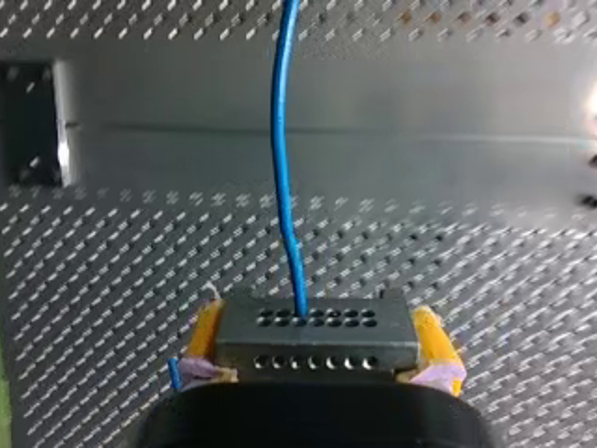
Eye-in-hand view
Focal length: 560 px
- How much distance separates the camera from the spot at x=549, y=157? No need to be exact.
- It's 0.41 meters away.
- At what distance from the camera does the spot at x=107, y=183 appear? No need to be exact.
- Close to 0.47 meters.
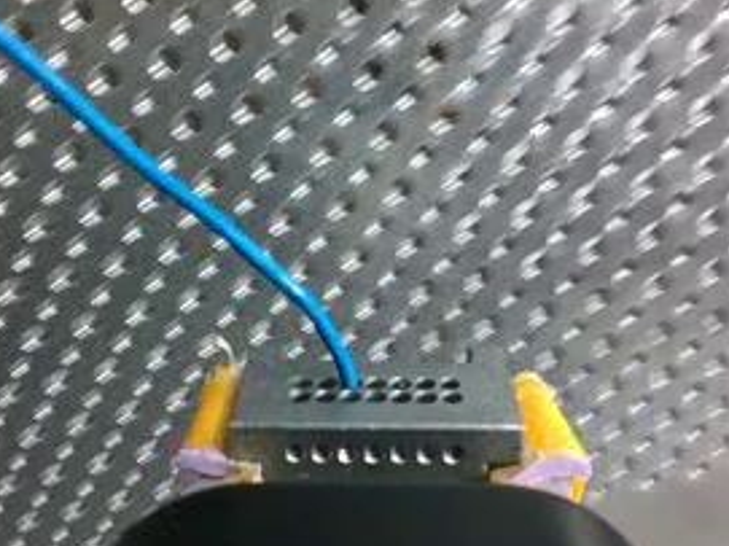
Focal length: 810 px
- How much distance separates the camera from the spot at x=337, y=28? No need to be exact.
- It's 0.25 meters away.
- At what distance from the camera does the grey connector block @ x=372, y=434 appear? No need to be exact.
- Close to 0.11 meters.
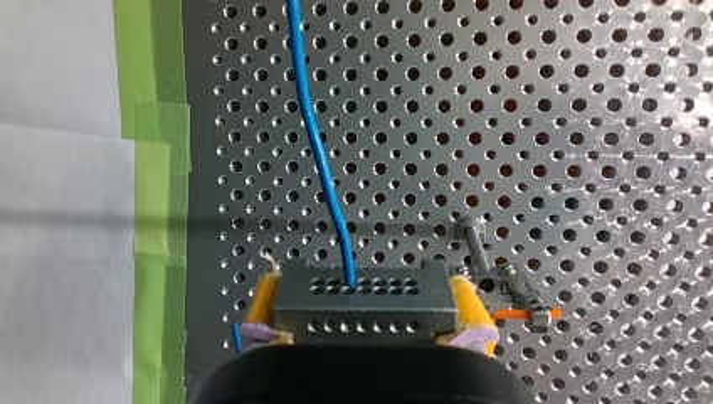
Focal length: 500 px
- How much distance separates the camera from the orange-tipped clip @ x=496, y=287? No need to be exact.
- It's 0.21 meters away.
- At what distance from the camera does the spot at x=34, y=148 appear? No need to be exact.
- Close to 0.38 meters.
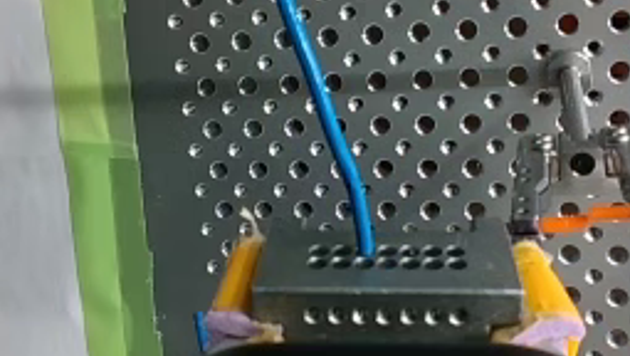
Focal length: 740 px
- How much distance separates the camera from the spot at x=525, y=218? No need to be exact.
- It's 0.15 meters away.
- At what distance from the camera does the slim metal post @ x=574, y=97 appear? No need to be exact.
- Close to 0.24 meters.
